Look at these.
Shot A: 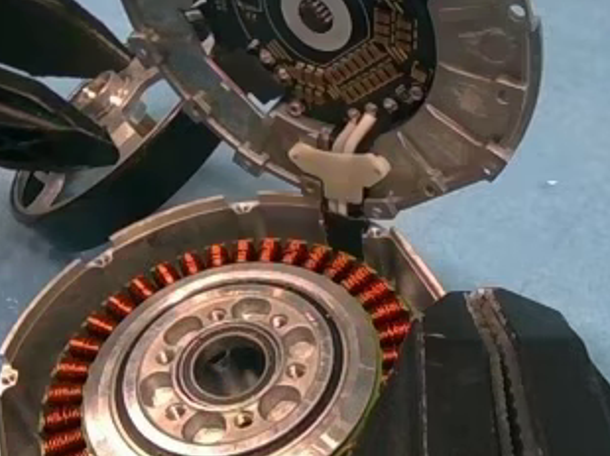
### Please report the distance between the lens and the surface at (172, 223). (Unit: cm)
The z-distance from the camera to the surface at (172, 223) is 19.5 centimetres.

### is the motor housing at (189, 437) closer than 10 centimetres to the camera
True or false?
false

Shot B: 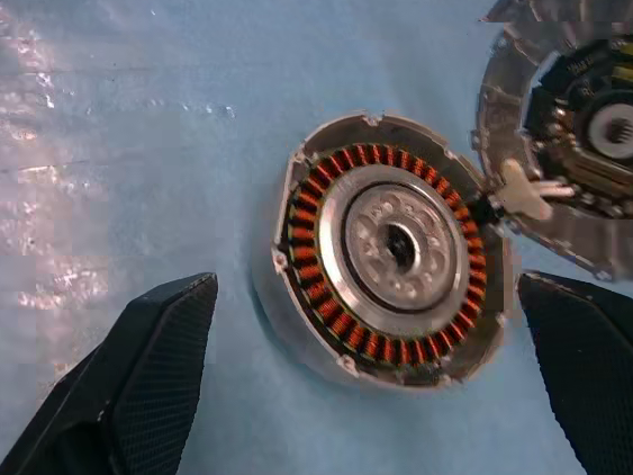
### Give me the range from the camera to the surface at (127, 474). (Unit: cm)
The distance from the camera to the surface at (127, 474) is 6.3 centimetres.

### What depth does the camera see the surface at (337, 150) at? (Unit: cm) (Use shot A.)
Relative to the camera, the surface at (337, 150) sits at a depth of 17.5 centimetres.

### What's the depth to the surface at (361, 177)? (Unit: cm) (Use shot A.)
The z-distance from the camera to the surface at (361, 177) is 17.5 centimetres.

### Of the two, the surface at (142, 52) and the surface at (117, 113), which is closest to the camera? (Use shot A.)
Of the surface at (142, 52) and the surface at (117, 113), nearest the camera position is the surface at (142, 52).

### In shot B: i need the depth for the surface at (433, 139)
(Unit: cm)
The scene depth at the surface at (433, 139) is 18.7 centimetres.

